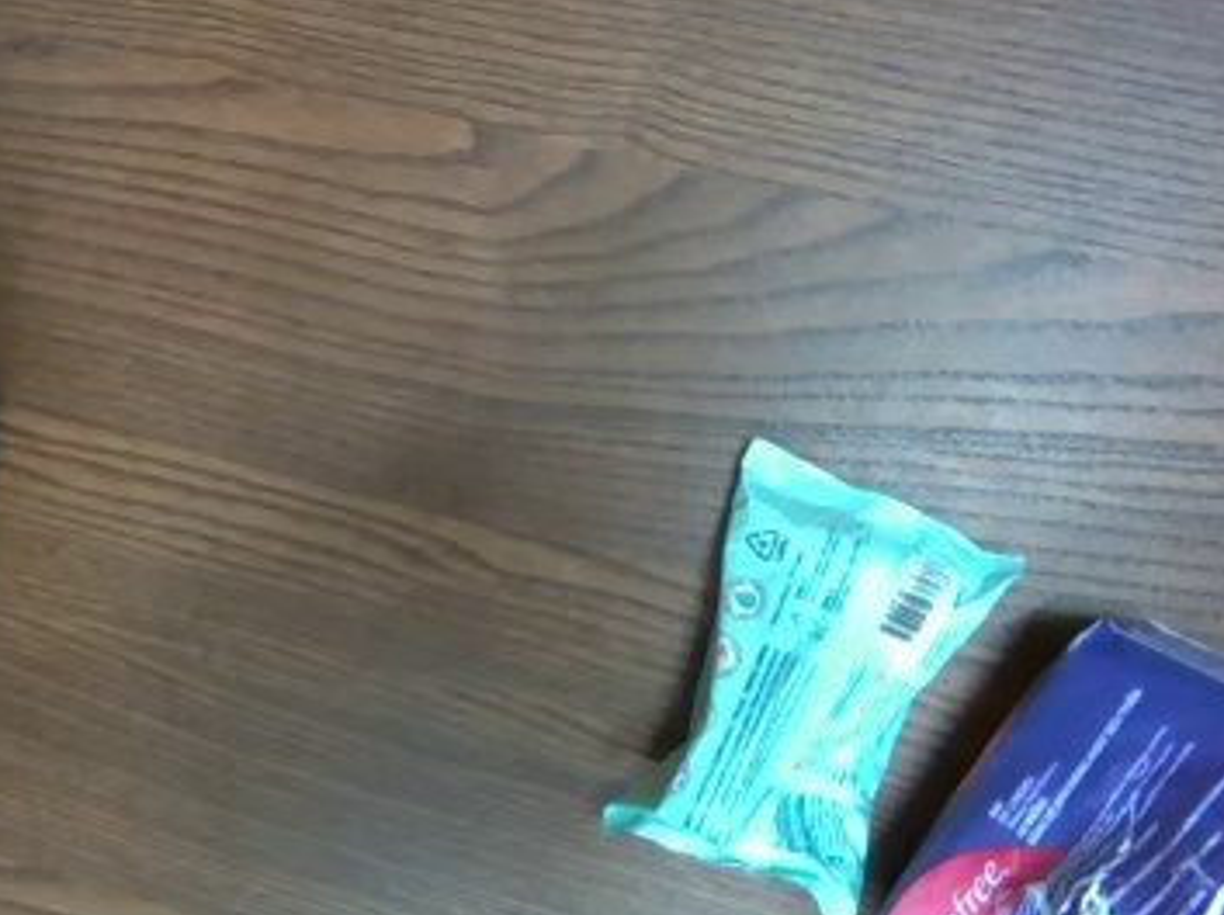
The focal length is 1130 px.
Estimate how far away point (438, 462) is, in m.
0.37
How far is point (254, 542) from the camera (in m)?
0.39
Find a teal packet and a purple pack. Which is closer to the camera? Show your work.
Teal packet: at (861, 590), depth ≈ 32.7 cm
Purple pack: at (1194, 816), depth ≈ 25.9 cm
Comparison: 25.9 < 32.7
Closer to the camera: purple pack
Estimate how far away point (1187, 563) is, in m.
0.33
